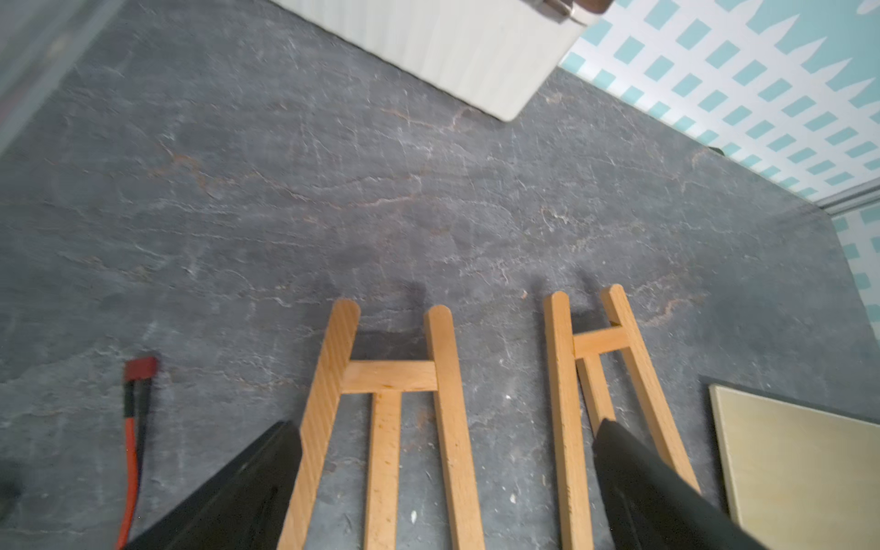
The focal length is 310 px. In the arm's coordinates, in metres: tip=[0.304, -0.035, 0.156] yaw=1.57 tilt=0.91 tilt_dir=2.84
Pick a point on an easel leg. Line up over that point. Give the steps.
Easel leg: at (465, 524)
Spot straight below the gripper: (377, 417)
Error right in the picture ≈ 0.058 m
Error up in the picture ≈ -0.057 m
Picture right, in the arm's axes = (cos(yaw), sin(yaw)) = (cos(1.57), sin(1.57)) = (0.001, 1.000)
Picture up, in the arm's axes = (-sin(yaw), cos(yaw)) = (-1.000, 0.001)
Move = error right × picture right + error up × picture up = 0.058 × (0.001, 1.000) + (-0.057) × (-1.000, 0.001) = (0.057, 0.058) m
New position = tip + move = (0.304, -0.035) + (0.057, 0.058) = (0.361, 0.023) m
Distance to move = √(0.057² + 0.058²) = 0.081 m
Lined up already (within 0.02 m)? 0.081 ≥ 0.02, so no
